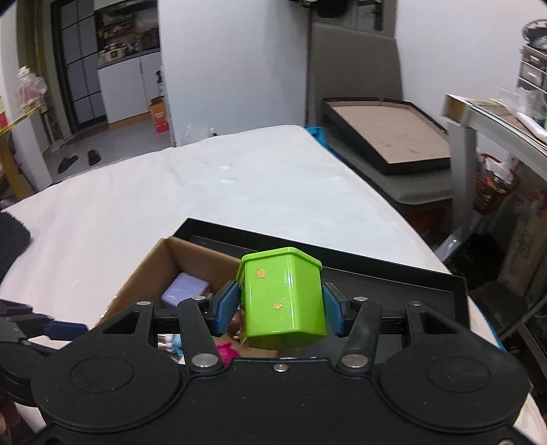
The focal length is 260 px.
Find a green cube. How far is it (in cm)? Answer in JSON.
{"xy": [280, 281], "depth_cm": 12.0}
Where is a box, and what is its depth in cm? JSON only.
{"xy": [156, 107], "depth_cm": 174.7}
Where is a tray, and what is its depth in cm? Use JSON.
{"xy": [397, 138], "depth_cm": 64.2}
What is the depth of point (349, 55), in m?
0.680
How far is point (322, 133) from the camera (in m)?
0.675
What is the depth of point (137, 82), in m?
1.937
